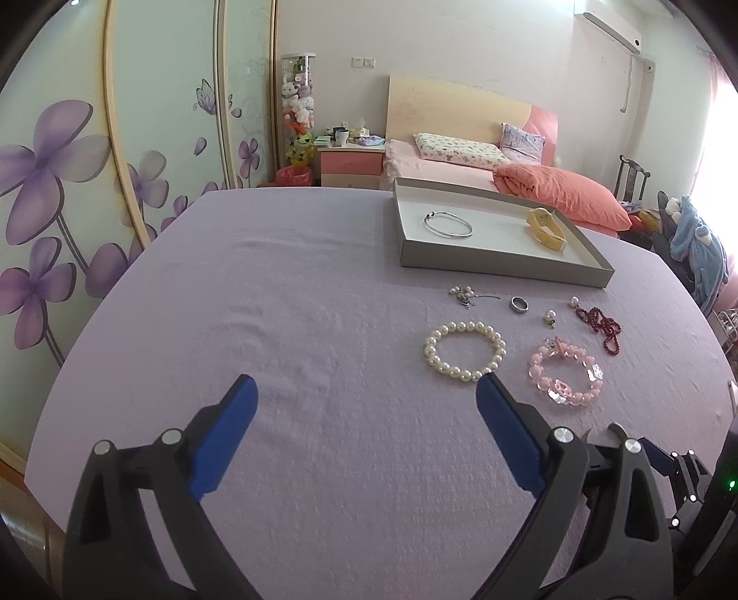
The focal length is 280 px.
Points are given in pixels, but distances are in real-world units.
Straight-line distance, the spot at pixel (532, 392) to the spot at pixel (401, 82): 222.0 cm.
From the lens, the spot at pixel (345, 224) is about 37.9 cm away.
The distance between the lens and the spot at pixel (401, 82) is 163.1 cm.
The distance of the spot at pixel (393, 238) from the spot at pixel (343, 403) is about 23.0 cm.
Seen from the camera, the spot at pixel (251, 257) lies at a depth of 31.5 cm.
